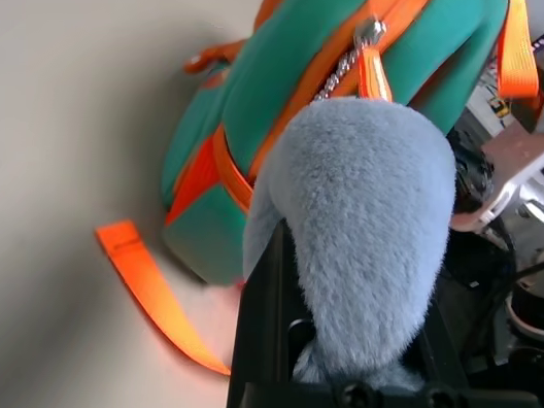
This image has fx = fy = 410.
need distance point (498,238) to point (306,348)
Report lengths in inches. Digits only.
11.4
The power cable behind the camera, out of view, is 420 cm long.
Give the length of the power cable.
The power cable is 420 cm long.
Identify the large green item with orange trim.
It is a bag that looks like a backpack.
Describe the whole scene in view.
A black gripper holds a fuzzy grey-blue plush object in front of a green bag with orange trim and straps. The bag rests on a plain, pale surface. Various metallic and dark items are cluttered along the right side.
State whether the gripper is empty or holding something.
The gripper is holding something.
